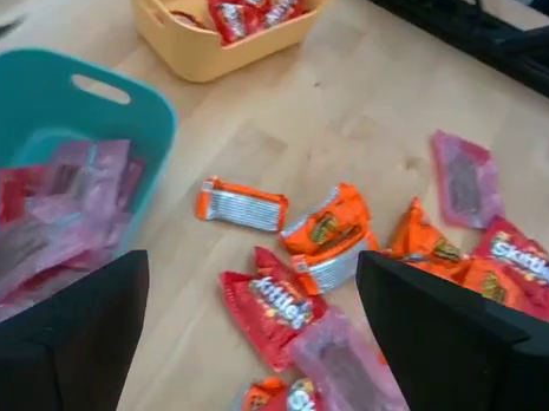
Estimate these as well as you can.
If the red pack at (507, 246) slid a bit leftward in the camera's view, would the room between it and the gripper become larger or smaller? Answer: Smaller
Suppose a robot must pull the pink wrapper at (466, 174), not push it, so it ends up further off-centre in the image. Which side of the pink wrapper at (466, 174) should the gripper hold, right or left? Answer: Right
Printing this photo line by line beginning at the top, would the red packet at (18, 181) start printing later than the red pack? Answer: No
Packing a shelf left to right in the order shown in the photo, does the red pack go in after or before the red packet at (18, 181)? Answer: After
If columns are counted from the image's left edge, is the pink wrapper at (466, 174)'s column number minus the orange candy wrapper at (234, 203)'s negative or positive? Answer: Positive
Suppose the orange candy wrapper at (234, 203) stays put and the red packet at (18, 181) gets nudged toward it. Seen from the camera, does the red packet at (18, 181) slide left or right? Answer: Right
